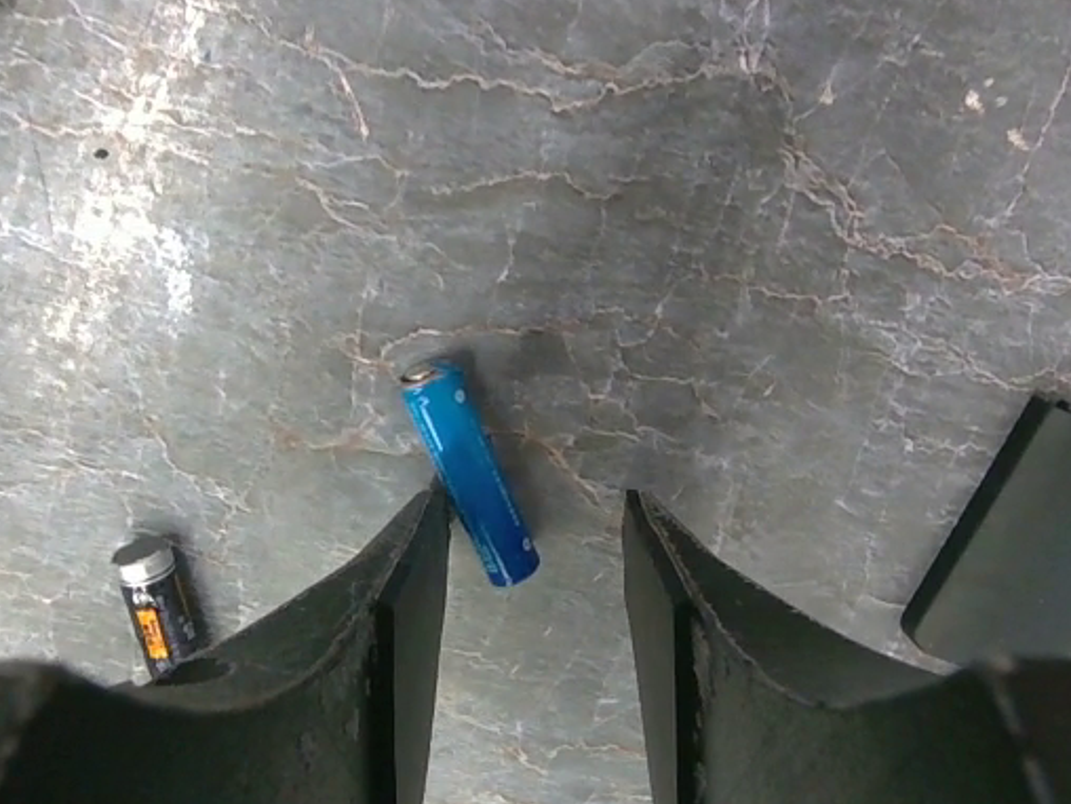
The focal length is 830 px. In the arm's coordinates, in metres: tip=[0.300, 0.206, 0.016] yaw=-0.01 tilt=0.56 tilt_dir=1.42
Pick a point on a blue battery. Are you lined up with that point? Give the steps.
Blue battery: pixel (469, 471)
Going straight down, the gripper lands at: (529, 496)
Gap right in the image ≈ -0.011 m
Gap up in the image ≈ 0.009 m
Image right, in the arm's axes = (cos(yaw), sin(yaw)) = (cos(-0.01), sin(-0.01)) = (1.000, -0.010)
Image up, in the arm's axes = (-sin(yaw), cos(yaw)) = (0.010, 1.000)
Move = gap right · image right + gap up · image up = -0.011 · (1.000, -0.010) + 0.009 · (0.010, 1.000) = (-0.011, 0.009) m
New position = tip + move = (0.300, 0.206) + (-0.011, 0.009) = (0.289, 0.215) m
Distance to move = √((-0.011)² + 0.009²) = 0.014 m
Lined up (within 0.02 m)? 0.014 < 0.02, so yes
